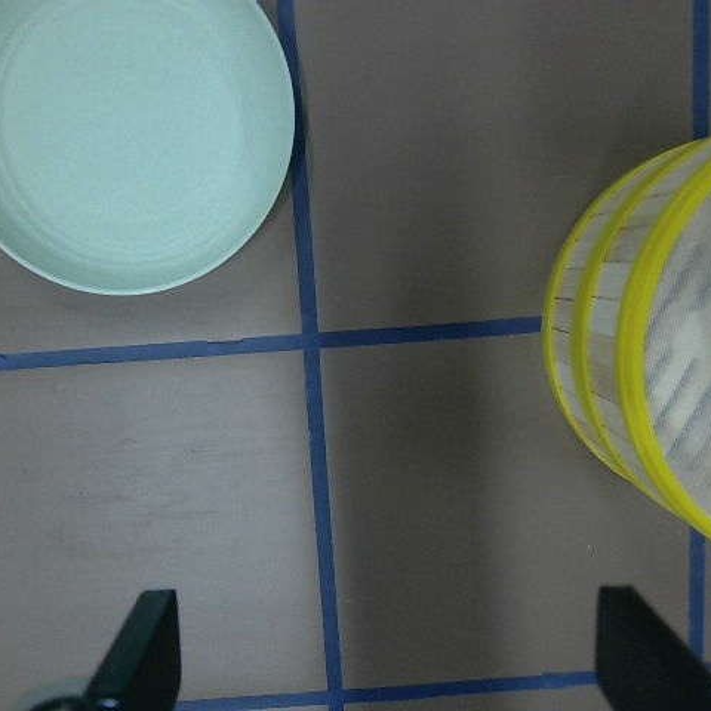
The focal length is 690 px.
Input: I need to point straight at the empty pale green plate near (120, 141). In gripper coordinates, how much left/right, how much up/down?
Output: Left by 137 mm / up by 159 mm.
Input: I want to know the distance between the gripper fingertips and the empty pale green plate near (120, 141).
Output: 338 mm.
